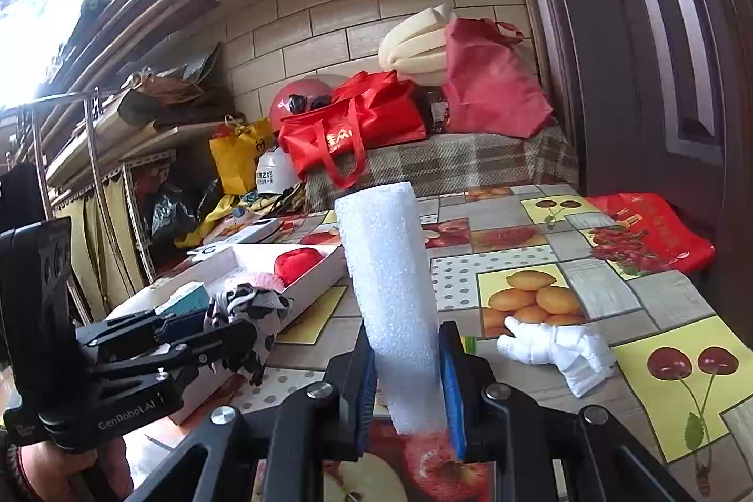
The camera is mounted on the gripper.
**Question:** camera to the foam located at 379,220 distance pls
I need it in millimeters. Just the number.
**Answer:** 90

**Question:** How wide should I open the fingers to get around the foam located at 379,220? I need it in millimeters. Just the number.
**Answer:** 23

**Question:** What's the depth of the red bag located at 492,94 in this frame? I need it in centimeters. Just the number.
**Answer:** 70.0

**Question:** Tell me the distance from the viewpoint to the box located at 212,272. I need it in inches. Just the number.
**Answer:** 18.7

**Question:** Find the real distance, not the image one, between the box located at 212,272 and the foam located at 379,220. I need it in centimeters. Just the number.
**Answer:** 50.7

